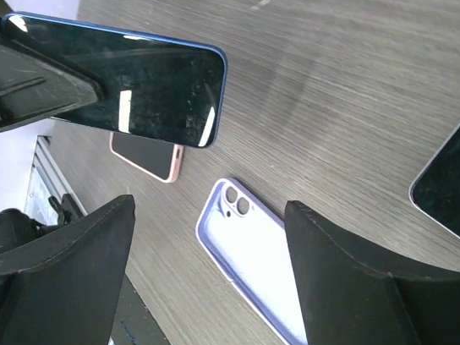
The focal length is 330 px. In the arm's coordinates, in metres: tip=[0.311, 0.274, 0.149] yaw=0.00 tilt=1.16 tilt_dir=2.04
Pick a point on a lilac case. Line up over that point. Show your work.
Lilac case: pixel (245, 244)
Spot straight below the gripper: (338, 202)
Offset right in the picture ≈ -0.088 m
Offset up in the picture ≈ -0.040 m
Picture right, in the arm's axes = (cos(yaw), sin(yaw)) = (cos(0.00), sin(0.00)) = (1.000, 0.000)
Picture up, in the arm's axes = (-sin(yaw), cos(yaw)) = (0.000, 1.000)
Move = offset right × picture right + offset up × picture up = -0.088 × (1.000, 0.000) + (-0.040) × (0.000, 1.000) = (-0.088, -0.040) m
Target = tip + move = (0.311, 0.274) + (-0.088, -0.040) = (0.223, 0.234) m
Distance to move = √((-0.088)² + (-0.040)²) = 0.097 m
Already lined up (within 0.02 m)? 0.097 ≥ 0.02, so no
